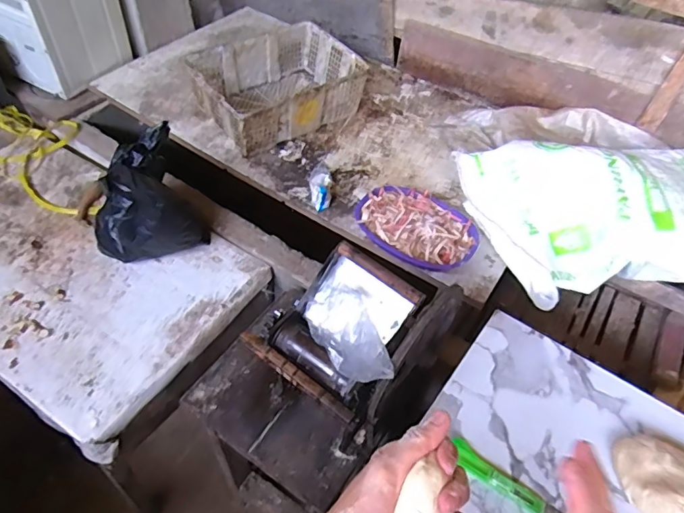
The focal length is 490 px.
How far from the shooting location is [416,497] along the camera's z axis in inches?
12.61

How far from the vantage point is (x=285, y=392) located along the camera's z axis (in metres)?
0.982

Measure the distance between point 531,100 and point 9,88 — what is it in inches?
66.44

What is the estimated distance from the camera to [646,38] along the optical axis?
1.403m

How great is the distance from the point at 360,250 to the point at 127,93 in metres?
1.132

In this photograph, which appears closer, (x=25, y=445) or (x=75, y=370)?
(x=75, y=370)

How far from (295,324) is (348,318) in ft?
0.297

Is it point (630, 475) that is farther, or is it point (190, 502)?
point (190, 502)

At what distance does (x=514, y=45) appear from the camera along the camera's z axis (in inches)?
62.65

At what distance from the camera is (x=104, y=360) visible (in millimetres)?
1025

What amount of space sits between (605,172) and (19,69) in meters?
1.716

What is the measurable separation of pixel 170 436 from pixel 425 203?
977mm

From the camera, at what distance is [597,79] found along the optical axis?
1.535 meters

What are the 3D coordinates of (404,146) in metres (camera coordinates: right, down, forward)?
(0.191, -0.340, 1.523)

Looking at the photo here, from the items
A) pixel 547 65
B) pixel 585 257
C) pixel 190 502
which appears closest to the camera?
pixel 585 257

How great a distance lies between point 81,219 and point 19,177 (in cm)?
26.5

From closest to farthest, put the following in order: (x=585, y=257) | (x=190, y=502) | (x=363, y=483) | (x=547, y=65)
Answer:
(x=363, y=483) < (x=585, y=257) < (x=190, y=502) < (x=547, y=65)

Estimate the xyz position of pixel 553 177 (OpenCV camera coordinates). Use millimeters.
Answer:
(514, -193, 1202)

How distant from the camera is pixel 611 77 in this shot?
4.963 feet

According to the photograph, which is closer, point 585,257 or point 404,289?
point 404,289

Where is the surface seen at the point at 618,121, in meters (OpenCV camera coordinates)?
(0.857, -0.417, 1.532)

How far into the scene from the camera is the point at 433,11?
64.25 inches

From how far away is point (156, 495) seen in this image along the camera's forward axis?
1417 mm
